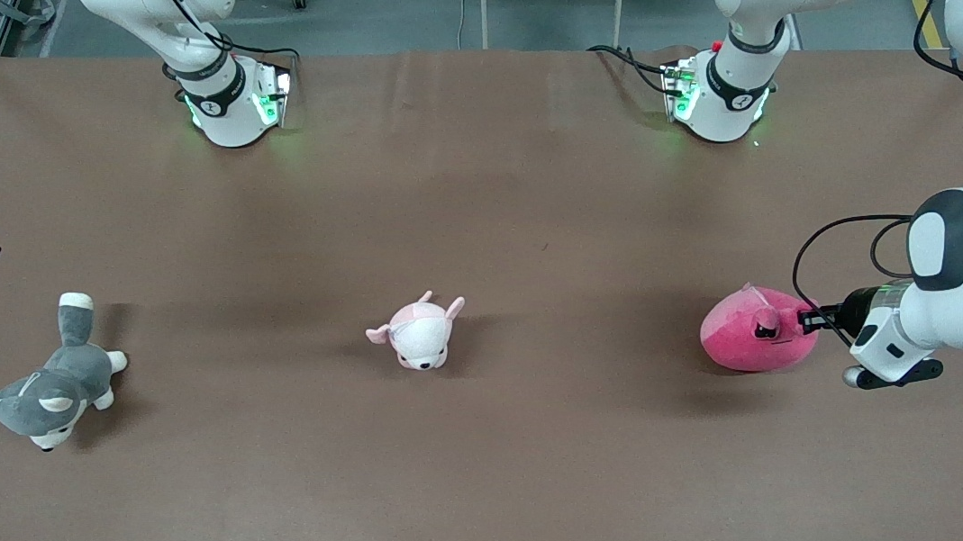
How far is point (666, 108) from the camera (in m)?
1.309
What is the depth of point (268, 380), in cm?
110.6
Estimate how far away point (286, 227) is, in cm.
122.1
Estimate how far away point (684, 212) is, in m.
1.215
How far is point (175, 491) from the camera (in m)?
1.039
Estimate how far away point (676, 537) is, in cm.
99.6
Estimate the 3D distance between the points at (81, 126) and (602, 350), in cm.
123.3
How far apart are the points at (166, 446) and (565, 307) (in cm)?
77.6
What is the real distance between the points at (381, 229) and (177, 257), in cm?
41.3
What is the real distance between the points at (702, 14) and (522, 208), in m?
1.846
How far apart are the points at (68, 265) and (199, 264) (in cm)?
26.6
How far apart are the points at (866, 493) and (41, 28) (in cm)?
326.3
